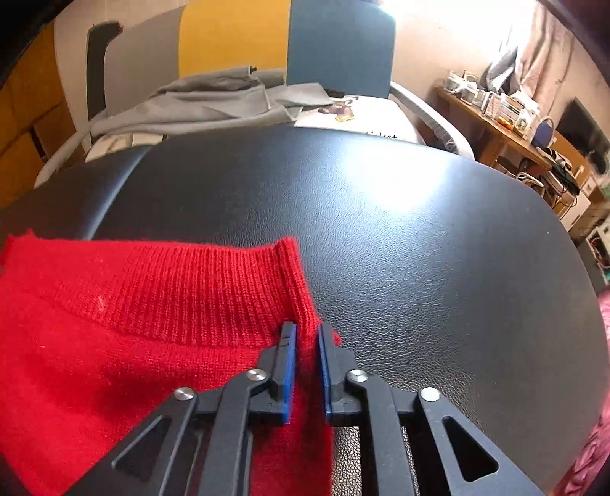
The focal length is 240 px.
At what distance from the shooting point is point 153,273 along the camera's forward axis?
136 mm

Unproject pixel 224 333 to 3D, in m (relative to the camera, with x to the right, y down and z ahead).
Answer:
(-0.044, 0.037, 0.122)

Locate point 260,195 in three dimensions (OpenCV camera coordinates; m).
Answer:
(-0.045, -0.073, 0.232)

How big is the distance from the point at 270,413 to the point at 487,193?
1.389 feet

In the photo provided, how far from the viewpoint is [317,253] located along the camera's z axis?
19.6 centimetres

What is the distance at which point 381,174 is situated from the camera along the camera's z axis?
0.268 metres

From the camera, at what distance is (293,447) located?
0.090 meters

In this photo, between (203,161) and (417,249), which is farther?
(203,161)

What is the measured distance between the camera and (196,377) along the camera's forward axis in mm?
102

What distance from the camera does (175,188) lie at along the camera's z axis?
23.6 cm

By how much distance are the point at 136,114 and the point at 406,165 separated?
0.778 meters

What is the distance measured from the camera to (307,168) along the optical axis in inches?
10.31

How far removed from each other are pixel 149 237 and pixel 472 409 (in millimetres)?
332

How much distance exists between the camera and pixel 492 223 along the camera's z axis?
248 millimetres

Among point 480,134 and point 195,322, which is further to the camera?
point 480,134

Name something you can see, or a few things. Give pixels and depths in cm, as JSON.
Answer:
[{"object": "sweater", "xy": [134, 305], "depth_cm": 11.9}]

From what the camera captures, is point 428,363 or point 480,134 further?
point 480,134

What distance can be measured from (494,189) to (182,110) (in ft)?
2.541
